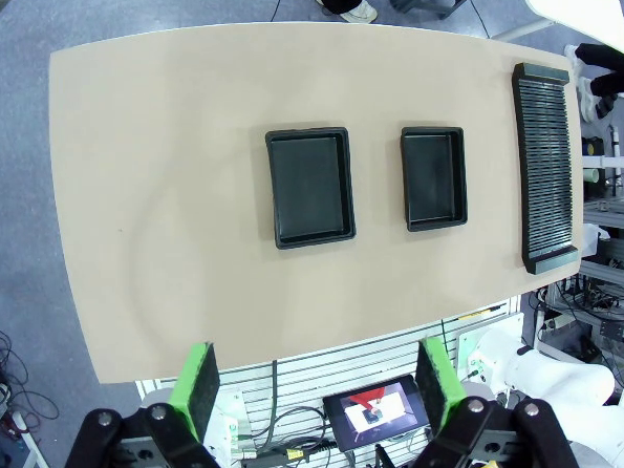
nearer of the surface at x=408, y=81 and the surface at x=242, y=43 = The surface at x=242, y=43.
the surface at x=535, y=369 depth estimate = 30 in.
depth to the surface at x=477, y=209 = 29 in.
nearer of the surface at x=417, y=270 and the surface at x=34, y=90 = The surface at x=417, y=270.
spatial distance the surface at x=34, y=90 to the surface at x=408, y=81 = 56 in.
